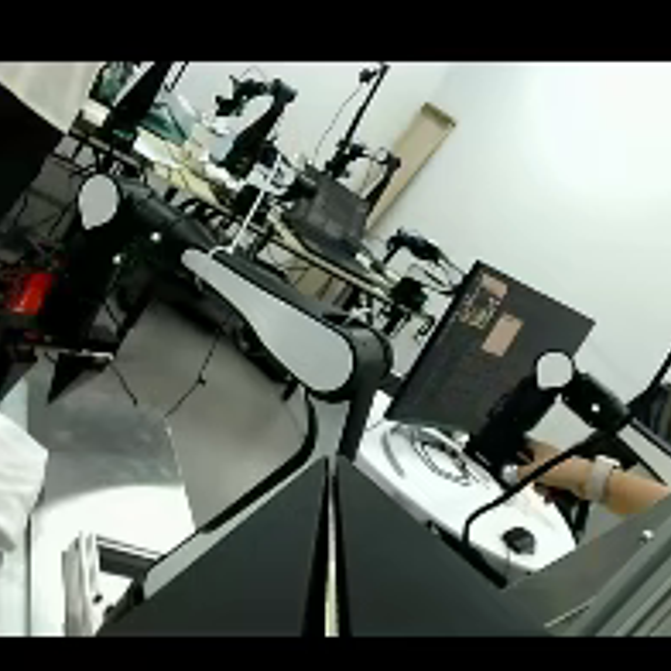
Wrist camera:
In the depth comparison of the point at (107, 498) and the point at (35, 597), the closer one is the point at (35, 597).
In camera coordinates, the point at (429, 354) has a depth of 1.6 meters.
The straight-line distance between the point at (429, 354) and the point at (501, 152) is 2.6 meters.
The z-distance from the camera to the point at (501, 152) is 4.0 meters.
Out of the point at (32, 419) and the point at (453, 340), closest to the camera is the point at (32, 419).
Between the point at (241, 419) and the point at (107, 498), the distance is 2.3 meters.
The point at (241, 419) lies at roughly 3.3 meters from the camera.
